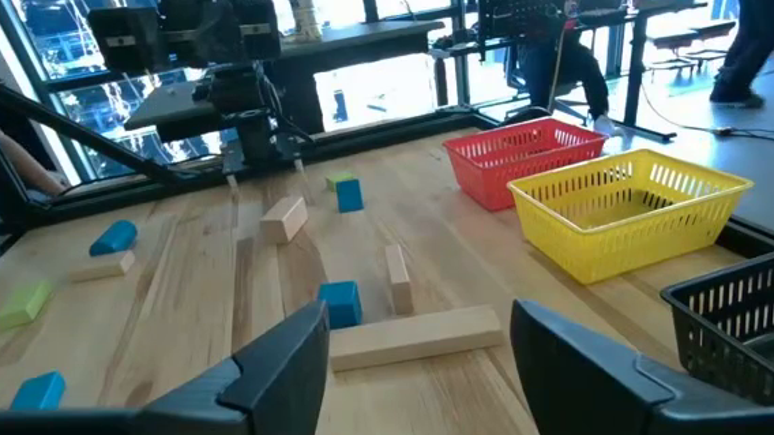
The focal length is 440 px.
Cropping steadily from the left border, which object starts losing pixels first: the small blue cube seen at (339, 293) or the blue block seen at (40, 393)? The blue block
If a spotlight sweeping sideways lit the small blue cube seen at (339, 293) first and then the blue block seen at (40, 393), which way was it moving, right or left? Left
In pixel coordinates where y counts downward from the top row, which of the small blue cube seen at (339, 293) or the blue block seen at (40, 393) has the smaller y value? The small blue cube
